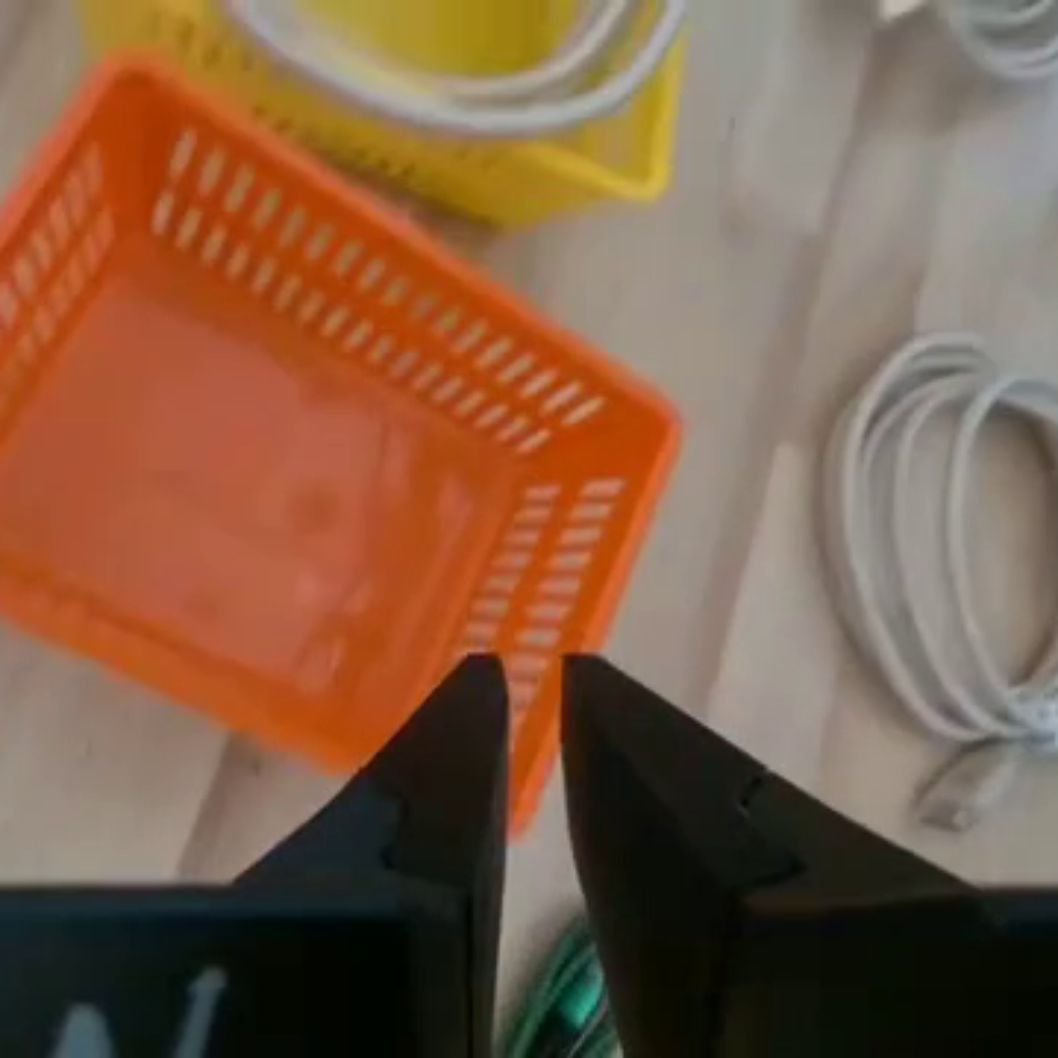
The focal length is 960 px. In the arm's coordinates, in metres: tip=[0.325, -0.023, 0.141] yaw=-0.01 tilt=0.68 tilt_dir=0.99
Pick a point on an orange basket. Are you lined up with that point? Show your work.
Orange basket: at (239, 483)
Where the gripper would land, going straight down: (320, 720)
Error right in the picture ≈ -0.010 m
Error up in the picture ≈ 0.061 m
Picture right, in the arm's axes = (cos(yaw), sin(yaw)) = (cos(-0.01), sin(-0.01)) = (1.000, -0.010)
Picture up, in the arm's axes = (-sin(yaw), cos(yaw)) = (0.010, 1.000)
Move = error right × picture right + error up × picture up = -0.010 × (1.000, -0.010) + 0.061 × (0.010, 1.000) = (-0.009, 0.061) m
Target = tip + move = (0.325, -0.023) + (-0.009, 0.061) = (0.316, 0.038) m
Distance to move = √((-0.009)² + 0.061²) = 0.062 m
Lined up (within 0.02 m)? 0.062 ≥ 0.02, so no
